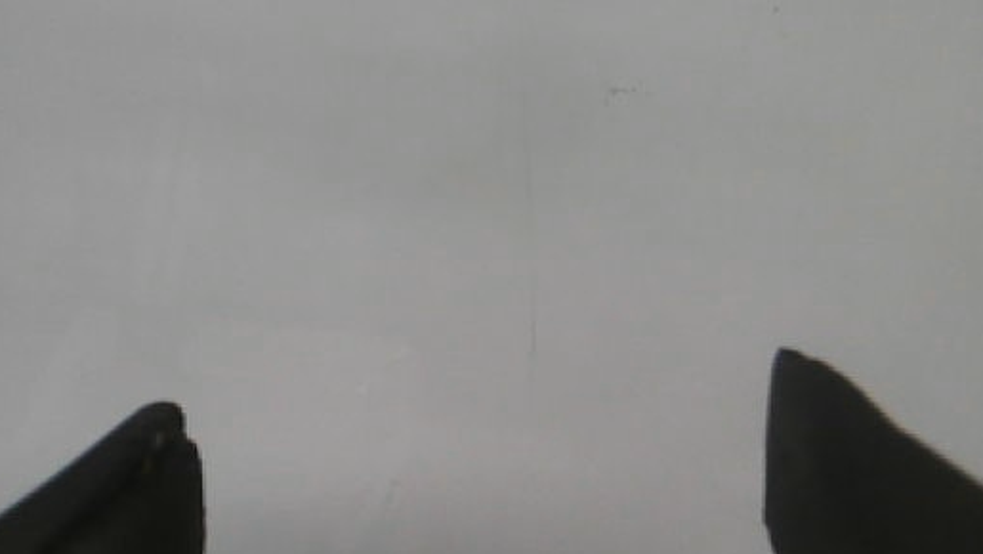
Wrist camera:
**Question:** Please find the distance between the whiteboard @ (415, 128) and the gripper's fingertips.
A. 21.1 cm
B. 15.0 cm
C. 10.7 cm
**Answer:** A. 21.1 cm

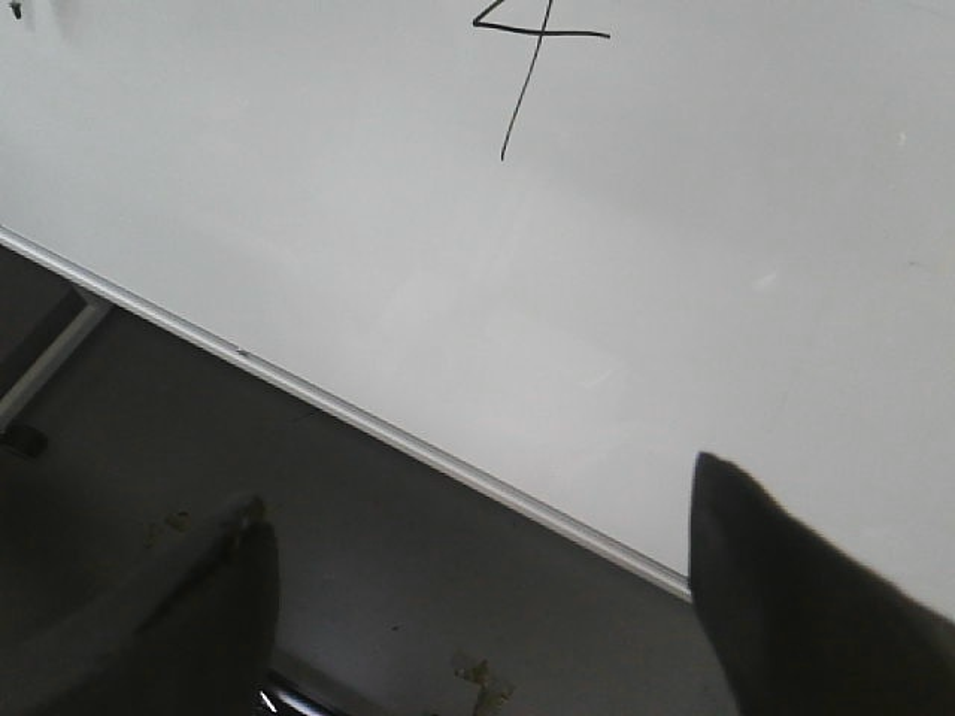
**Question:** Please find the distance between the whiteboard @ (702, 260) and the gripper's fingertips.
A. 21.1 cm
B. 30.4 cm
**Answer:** B. 30.4 cm

